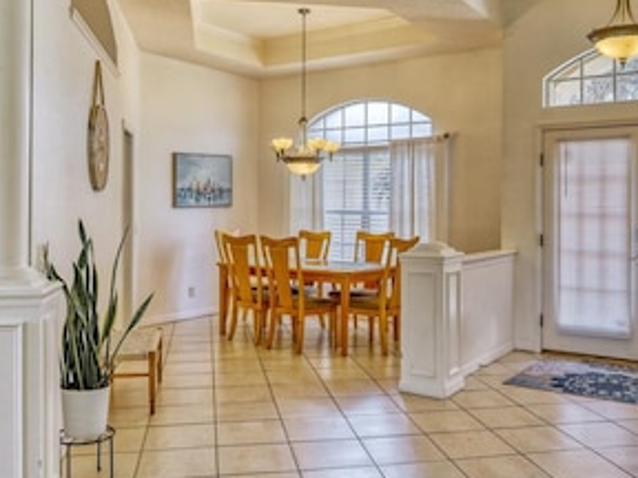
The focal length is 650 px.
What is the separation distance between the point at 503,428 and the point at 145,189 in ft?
14.3

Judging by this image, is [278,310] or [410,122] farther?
[410,122]

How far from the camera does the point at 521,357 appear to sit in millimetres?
5369

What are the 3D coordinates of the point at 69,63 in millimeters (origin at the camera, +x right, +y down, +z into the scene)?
(-1321, -940, 3406)

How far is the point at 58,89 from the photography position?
313cm

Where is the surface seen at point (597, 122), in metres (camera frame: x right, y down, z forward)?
(2.26, -0.95, 5.18)

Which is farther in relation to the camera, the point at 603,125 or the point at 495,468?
the point at 603,125

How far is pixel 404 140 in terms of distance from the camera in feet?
23.2

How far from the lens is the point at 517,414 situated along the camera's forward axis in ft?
13.0

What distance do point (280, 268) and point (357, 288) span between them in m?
0.92

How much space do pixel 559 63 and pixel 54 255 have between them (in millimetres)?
4220

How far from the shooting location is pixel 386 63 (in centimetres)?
718

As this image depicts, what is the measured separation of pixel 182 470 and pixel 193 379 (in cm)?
159

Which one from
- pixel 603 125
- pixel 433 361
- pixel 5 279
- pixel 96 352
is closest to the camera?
pixel 5 279

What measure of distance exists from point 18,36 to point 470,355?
369cm

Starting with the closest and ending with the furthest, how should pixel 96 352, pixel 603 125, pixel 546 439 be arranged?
1. pixel 96 352
2. pixel 546 439
3. pixel 603 125

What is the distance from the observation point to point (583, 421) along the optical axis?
12.5 ft

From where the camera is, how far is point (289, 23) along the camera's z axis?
22.5ft

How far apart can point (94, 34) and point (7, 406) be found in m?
2.62

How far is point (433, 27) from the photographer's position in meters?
5.70

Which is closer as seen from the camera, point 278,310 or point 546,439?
point 546,439

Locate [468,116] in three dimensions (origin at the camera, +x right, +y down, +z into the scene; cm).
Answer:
(156, -130, 669)

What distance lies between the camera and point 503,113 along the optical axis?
559 cm
